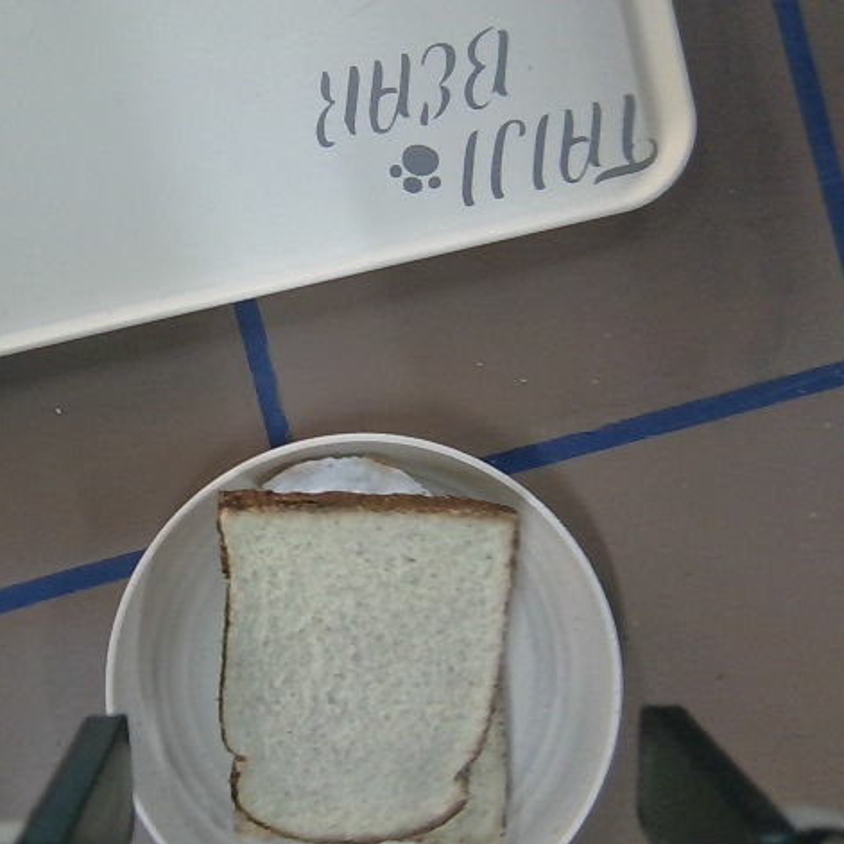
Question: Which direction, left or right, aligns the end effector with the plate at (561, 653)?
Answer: Right.

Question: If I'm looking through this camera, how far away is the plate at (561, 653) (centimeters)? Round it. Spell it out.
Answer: Thirty-three centimetres.

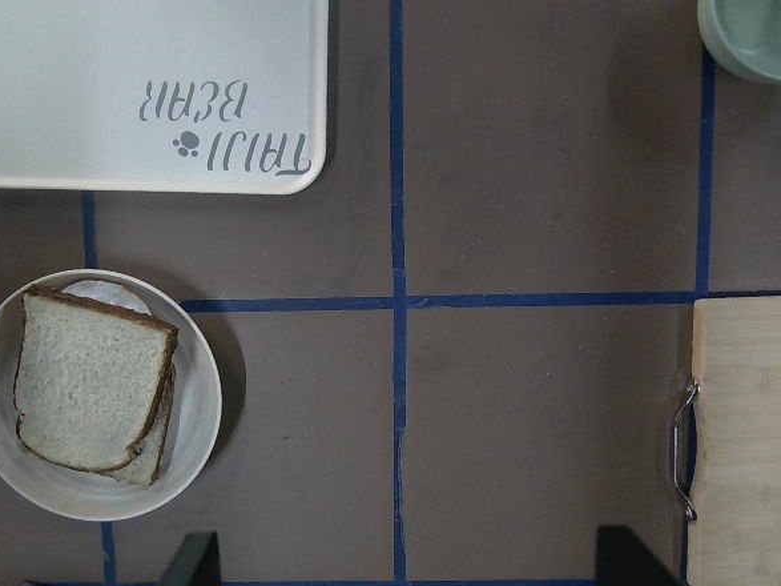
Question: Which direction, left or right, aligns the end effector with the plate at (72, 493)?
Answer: Left.

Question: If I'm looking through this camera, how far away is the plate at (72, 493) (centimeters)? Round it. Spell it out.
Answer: Fifty centimetres.

